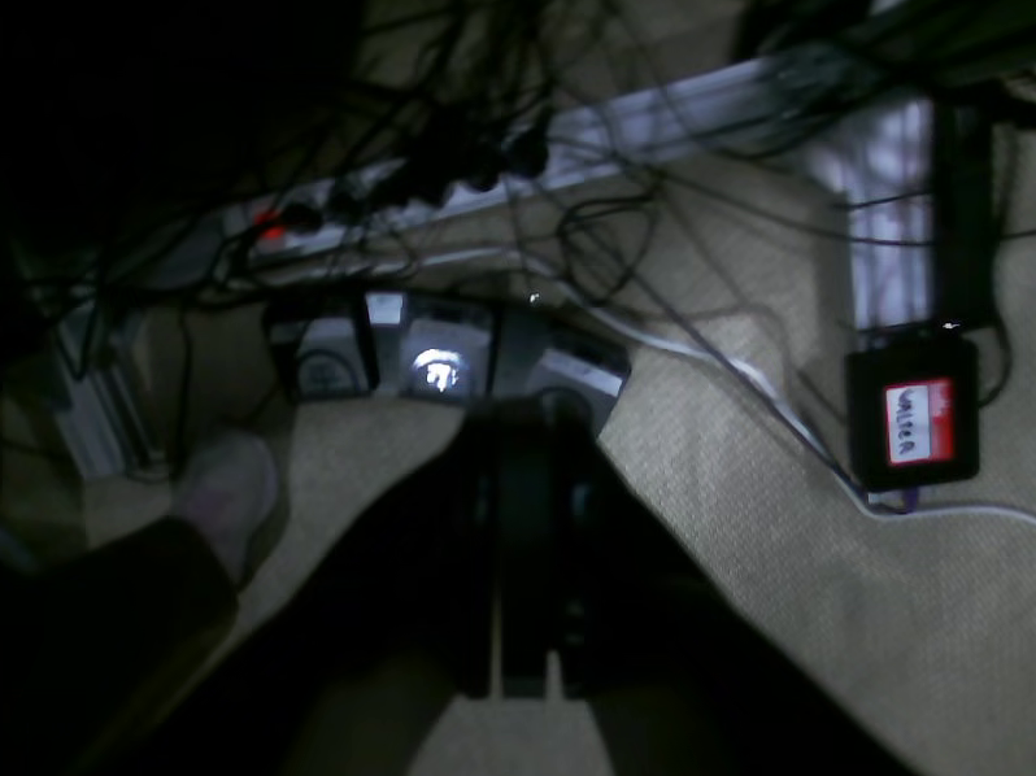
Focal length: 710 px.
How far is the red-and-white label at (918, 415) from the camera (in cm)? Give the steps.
Physical size ≈ 7.0 cm
Endpoints: (917, 383), (921, 462)
Size in the image = √((921 − 917)² + (462 − 383)²) = 79 px
Depth = focal length × physical size ÷ size in the image = 710 × 7.0 ÷ 79 = 62.9 cm
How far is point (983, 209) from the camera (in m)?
0.56
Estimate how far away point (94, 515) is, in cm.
81.9
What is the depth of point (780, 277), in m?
0.66
